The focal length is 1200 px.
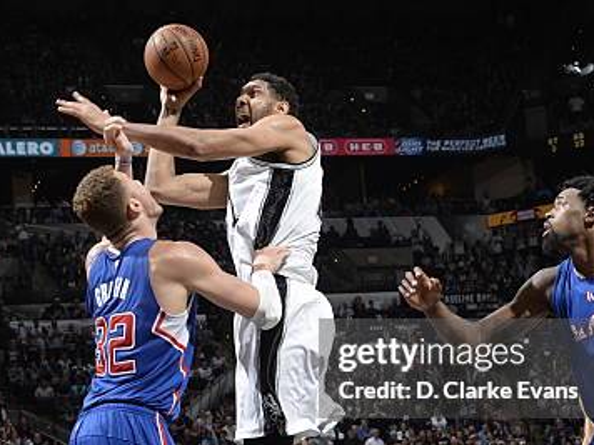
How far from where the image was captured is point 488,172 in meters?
36.4

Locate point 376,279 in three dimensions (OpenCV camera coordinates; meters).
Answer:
(1.94, 1.39, 29.53)

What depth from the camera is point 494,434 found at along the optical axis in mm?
21080

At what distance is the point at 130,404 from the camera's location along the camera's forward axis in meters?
4.38

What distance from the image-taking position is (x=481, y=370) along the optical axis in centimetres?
2272

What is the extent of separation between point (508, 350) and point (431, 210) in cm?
1036

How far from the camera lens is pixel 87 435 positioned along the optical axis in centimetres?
432

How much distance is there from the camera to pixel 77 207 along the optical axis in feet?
14.5

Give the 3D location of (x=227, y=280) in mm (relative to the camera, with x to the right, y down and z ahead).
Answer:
(-252, 212, 4348)

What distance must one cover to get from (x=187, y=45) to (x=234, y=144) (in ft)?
2.23

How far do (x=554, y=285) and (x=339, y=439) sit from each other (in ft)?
47.8

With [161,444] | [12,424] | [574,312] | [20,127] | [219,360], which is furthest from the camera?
[20,127]

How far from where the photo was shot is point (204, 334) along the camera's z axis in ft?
80.3

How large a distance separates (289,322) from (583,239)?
4.57 feet

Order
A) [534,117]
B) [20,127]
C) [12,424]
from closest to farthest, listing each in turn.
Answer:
[12,424]
[20,127]
[534,117]

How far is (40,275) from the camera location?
2692 centimetres

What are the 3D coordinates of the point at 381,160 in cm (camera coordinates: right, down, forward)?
(245, -180, 3527)

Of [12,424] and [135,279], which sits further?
[12,424]

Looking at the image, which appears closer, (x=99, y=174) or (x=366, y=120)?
(x=99, y=174)

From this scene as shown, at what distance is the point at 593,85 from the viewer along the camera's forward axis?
34129 mm

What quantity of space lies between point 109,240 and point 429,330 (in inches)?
761

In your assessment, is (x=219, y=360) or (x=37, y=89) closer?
(x=219, y=360)

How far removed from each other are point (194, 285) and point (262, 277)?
303 millimetres
